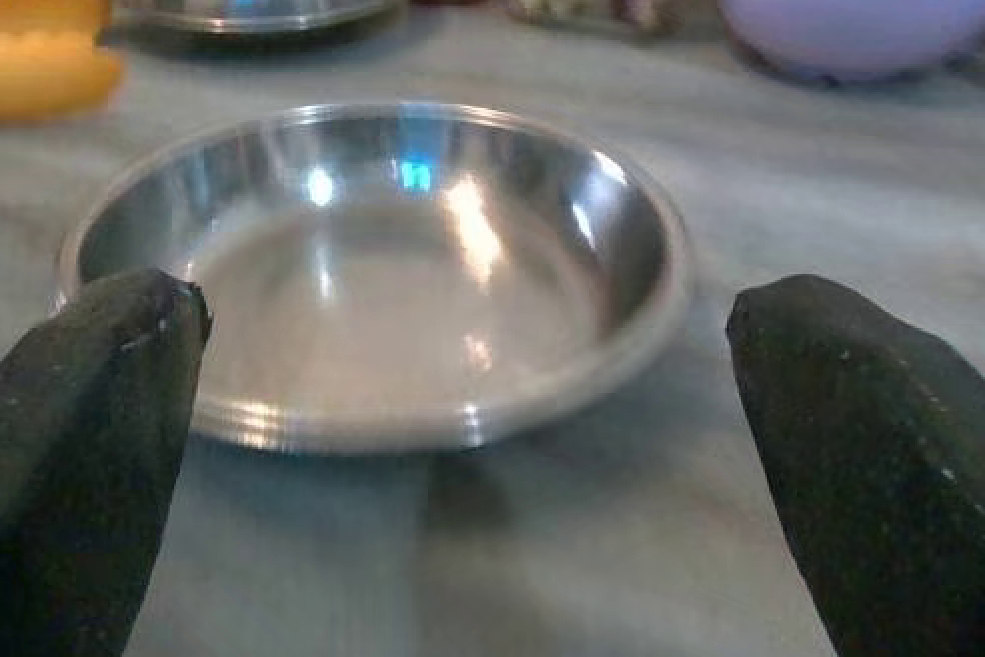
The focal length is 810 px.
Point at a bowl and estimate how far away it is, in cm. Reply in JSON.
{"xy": [379, 265], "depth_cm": 22.8}
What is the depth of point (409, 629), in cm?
14.0
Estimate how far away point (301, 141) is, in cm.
24.7
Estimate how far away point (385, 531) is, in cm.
15.7
